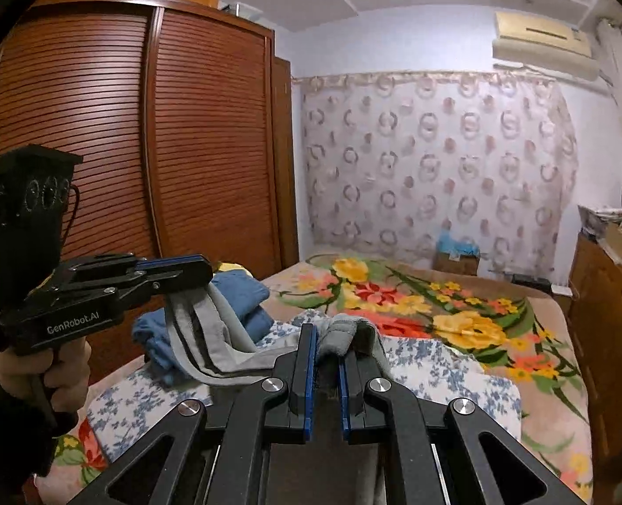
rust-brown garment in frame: no
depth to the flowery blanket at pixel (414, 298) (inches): 46.8
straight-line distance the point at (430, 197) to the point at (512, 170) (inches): 27.4
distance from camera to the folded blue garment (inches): 19.8
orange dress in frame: no
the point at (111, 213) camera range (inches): 28.9
